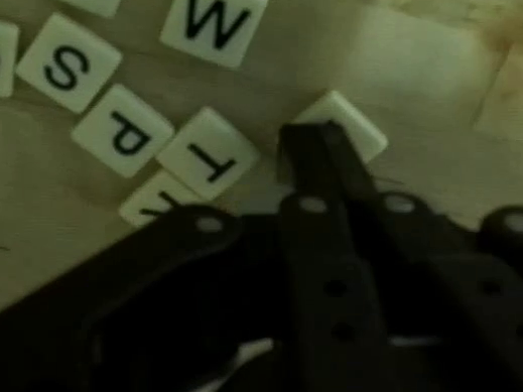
I'm about to grab the letter block at (x=122, y=132). How wide is it (millimeters)? Reply in plain English.
I'd estimate 19 mm.
I'd like the distance from the camera to the letter block at (x=122, y=132). Report lengths in millimeters. Reply in plain English.
176 mm from the camera.
